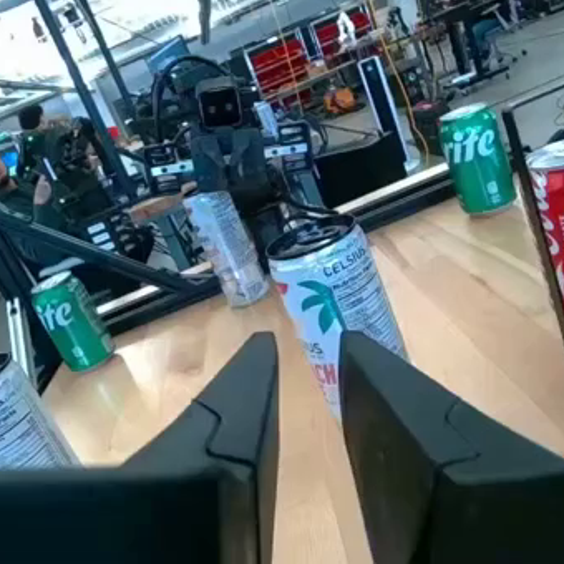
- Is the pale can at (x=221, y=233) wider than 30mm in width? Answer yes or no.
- Yes
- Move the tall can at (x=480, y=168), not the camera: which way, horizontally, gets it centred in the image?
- Left
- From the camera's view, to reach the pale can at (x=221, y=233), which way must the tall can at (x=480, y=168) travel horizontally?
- Left
